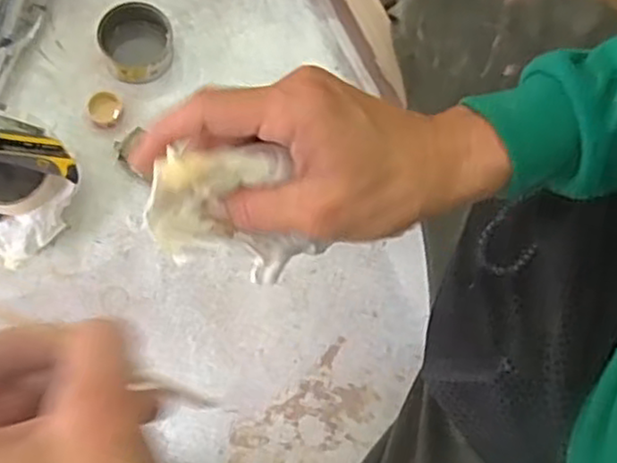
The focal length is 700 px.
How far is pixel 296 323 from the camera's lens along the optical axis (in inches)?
29.61

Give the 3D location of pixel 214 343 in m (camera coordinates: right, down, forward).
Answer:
(-0.100, 0.119, 0.735)

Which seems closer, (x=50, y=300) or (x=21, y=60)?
(x=50, y=300)

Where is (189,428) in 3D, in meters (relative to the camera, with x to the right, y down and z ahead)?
(-0.122, 0.201, 0.705)

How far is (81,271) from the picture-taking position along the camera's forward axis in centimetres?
73.4

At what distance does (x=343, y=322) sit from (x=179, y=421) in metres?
0.20

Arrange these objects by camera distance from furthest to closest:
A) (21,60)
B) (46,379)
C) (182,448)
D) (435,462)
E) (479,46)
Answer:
1. (21,60)
2. (182,448)
3. (479,46)
4. (435,462)
5. (46,379)

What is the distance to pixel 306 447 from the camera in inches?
28.24

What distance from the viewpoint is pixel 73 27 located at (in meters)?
0.81

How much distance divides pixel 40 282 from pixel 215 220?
1.490ft

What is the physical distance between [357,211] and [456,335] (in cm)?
15.0

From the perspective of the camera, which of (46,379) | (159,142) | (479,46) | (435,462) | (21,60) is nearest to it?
(46,379)

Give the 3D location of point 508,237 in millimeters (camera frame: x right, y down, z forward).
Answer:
(115, 4, 433)

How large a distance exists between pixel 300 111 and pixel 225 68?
548mm

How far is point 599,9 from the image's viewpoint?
22.32 inches

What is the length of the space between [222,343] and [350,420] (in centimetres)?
15.3

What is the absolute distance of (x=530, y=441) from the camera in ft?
1.26

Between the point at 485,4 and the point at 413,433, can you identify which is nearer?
the point at 413,433

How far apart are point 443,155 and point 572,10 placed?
30.8cm

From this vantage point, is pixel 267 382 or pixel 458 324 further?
pixel 267 382

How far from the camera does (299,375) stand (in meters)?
0.74

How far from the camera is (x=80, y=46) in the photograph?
810 millimetres

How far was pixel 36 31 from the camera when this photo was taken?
0.78 metres
